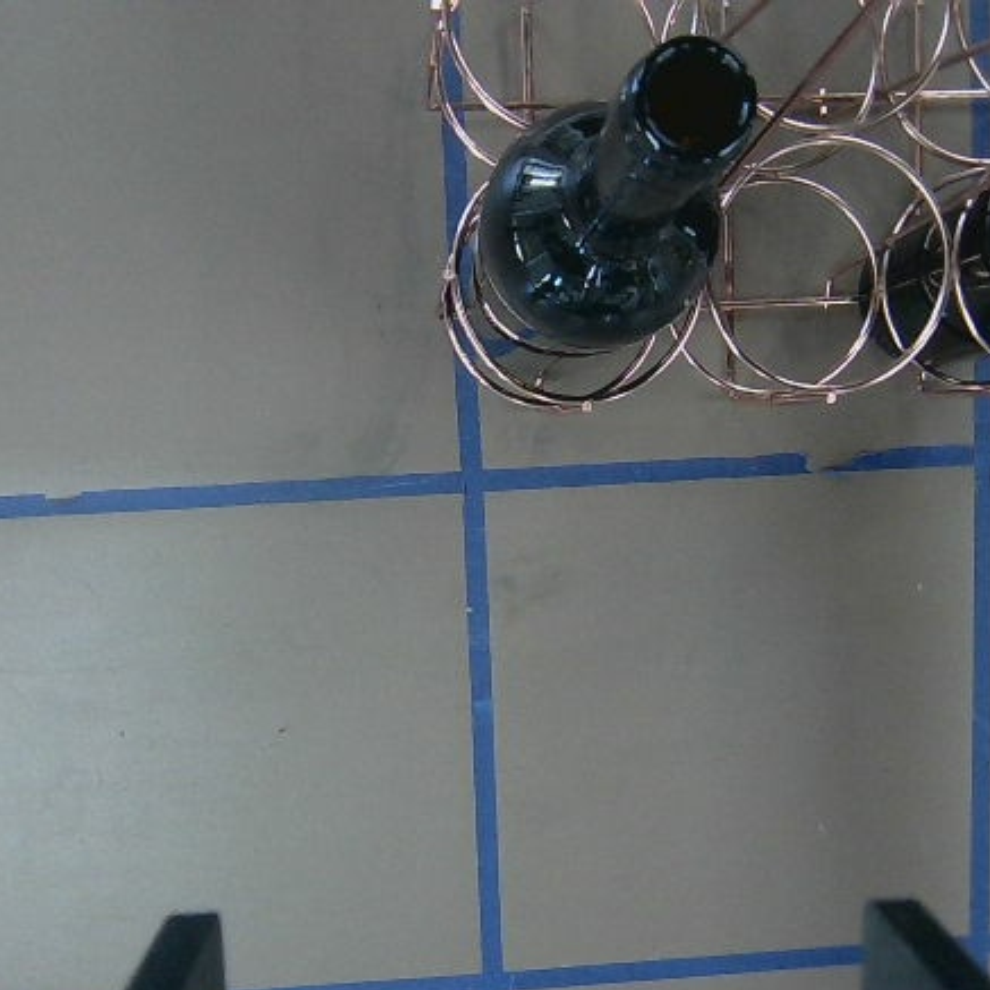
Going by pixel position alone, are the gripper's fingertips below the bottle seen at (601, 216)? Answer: Yes.
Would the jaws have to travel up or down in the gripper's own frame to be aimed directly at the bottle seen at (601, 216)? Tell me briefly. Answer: Shift up.
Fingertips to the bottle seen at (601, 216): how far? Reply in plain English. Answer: Distance from the fingertips to the bottle seen at (601, 216): 0.185 m.
